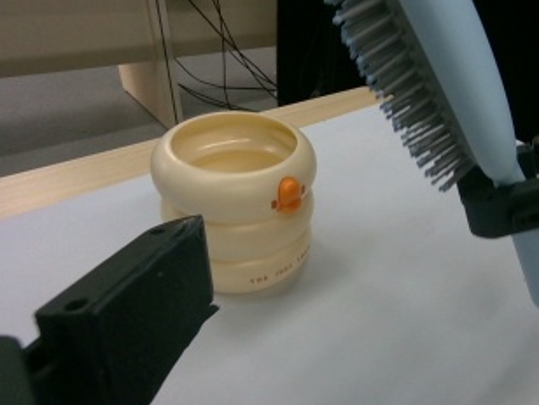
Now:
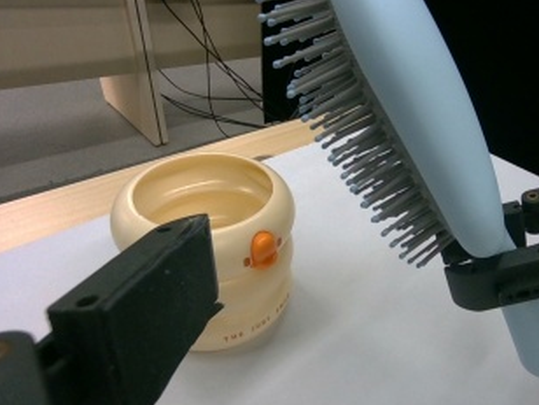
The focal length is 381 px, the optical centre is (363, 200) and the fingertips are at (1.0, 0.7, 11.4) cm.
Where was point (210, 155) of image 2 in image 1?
[240, 114]
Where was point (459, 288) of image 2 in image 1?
[476, 215]
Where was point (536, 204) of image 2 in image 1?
out of view
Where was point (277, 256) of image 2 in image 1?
[300, 204]
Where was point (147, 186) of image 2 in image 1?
[183, 140]
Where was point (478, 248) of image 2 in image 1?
[494, 169]
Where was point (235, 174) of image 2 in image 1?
[261, 134]
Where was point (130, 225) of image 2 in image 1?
[169, 171]
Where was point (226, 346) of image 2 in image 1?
[252, 289]
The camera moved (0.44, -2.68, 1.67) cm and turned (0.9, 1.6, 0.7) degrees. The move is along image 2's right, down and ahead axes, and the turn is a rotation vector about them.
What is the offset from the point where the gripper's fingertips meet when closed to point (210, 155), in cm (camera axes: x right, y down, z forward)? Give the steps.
Same point in image 1: (240, 114)
Lens distortion: small
Corrected for the turn = (240, 114) rotated by (-0.9, -1.6, -0.7) degrees = (228, 121)
Parallax in y = 121 - 155 = -34 px
Pixels from centre = 121 - 200 = -79 px
Depth = (focal length * move down - pixels from centre * move ahead) / parallax = (381 * (-2.68) - (-79) * 1.67) / (-34) = (-1021.08 - (-131.93)) / (-34) = -889.15 / (-34) = 26.2 cm
Right of the camera = (x - centre x) * depth / focal length = (210 - 363) * 26.2 / 381 = -10.5 cm
Down from the camera = (y - centre y) * depth / focal length = (155 - 200) * 26.2 / 381 = -3.1 cm
Offset = (right, down, depth) - fingertips = (-10.5, -3.1, 26.2) - (1.0, 0.7, 11.4) = (-11.5, -3.8, 14.8) cm
Between the fingers? no
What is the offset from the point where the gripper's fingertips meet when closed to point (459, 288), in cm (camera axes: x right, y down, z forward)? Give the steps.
Same point in image 1: (476, 215)
Lens distortion: small
Corrected for the turn = (476, 215) rotated by (-0.9, -1.6, -0.7) degrees = (465, 220)
Parallax in y = 220 - 288 = -68 px
Pixels from centre = 220 - 200 = 20 px
Depth = (focal length * move down - pixels from centre * move ahead) / parallax = (381 * (-2.68) - 20 * 1.67) / (-68) = (-1021.08 - 33.4) / (-68) = -1054.48 / (-68) = 15.5 cm
Right of the camera = (x - centre x) * depth / focal length = (459 - 363) * 15.5 / 381 = 3.9 cm
Down from the camera = (y - centre y) * depth / focal length = (288 - 200) * 15.5 / 381 = 3.6 cm
Offset = (right, down, depth) - fingertips = (3.9, 3.6, 15.5) - (1.0, 0.7, 11.4) = (2.9, 2.9, 4.1) cm
Between the fingers? no
